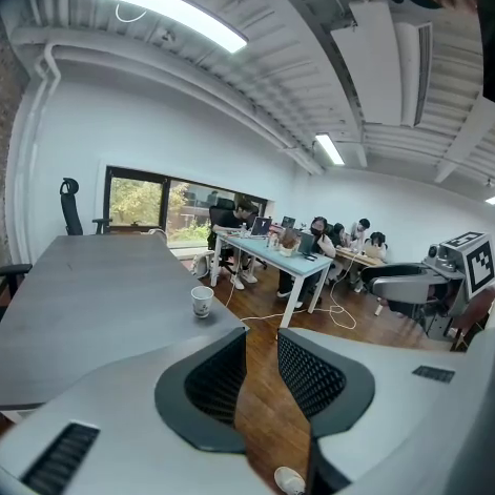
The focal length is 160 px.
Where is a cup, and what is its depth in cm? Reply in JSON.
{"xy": [203, 302], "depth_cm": 47.0}
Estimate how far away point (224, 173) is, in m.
2.681
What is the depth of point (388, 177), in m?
3.104
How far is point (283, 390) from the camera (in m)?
0.911
